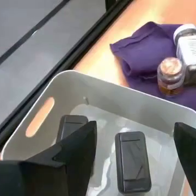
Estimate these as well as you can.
gripper advance needed to reach the grey tray @ x=48, y=103	13cm
